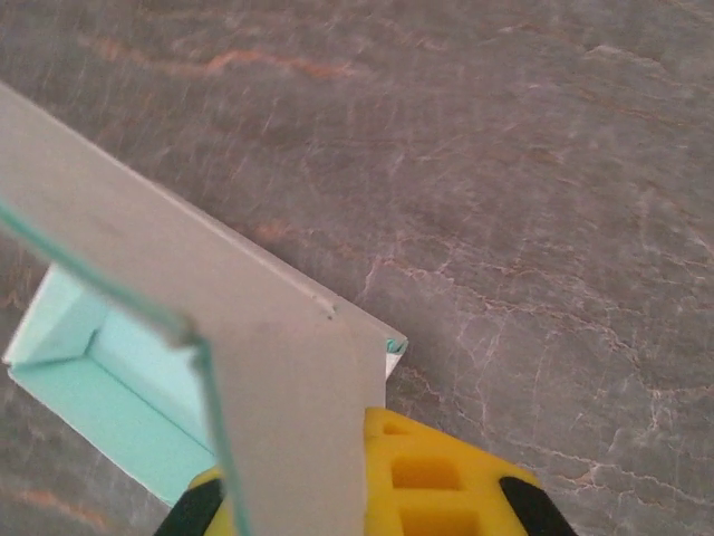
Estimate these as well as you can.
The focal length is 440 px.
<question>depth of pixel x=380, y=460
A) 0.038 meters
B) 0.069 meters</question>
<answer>B</answer>
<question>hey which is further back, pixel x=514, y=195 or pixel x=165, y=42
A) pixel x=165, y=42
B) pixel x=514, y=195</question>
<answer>A</answer>
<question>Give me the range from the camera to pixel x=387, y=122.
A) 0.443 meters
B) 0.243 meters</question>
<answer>B</answer>
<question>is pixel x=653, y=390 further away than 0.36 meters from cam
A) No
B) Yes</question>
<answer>A</answer>
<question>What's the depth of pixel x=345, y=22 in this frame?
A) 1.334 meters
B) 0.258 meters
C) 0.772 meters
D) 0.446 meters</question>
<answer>B</answer>
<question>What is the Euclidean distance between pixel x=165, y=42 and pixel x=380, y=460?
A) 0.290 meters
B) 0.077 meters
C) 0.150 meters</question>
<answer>A</answer>
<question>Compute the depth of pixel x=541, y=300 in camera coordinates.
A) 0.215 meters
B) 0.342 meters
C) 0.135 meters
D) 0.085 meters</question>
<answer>A</answer>
